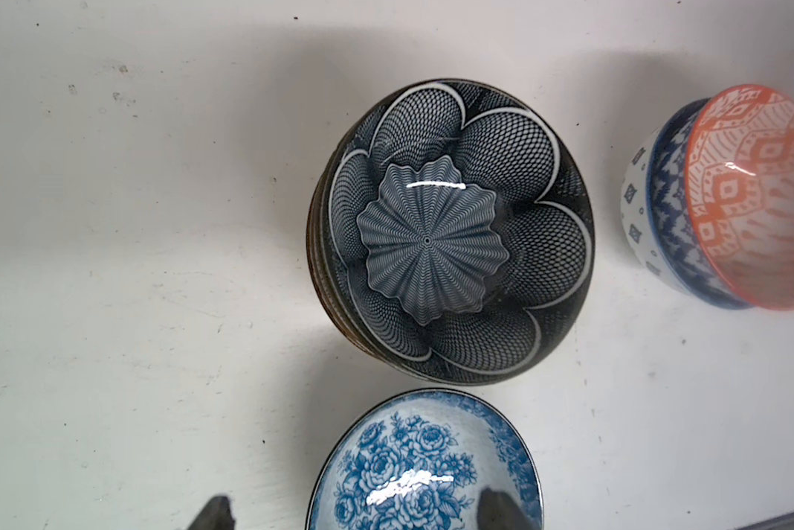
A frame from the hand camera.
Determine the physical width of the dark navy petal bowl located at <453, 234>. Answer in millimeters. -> 114 mm
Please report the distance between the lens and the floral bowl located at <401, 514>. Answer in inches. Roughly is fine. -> 11 in
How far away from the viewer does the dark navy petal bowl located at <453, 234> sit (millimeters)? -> 241 mm
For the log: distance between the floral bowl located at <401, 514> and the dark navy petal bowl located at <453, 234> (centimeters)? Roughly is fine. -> 15 cm
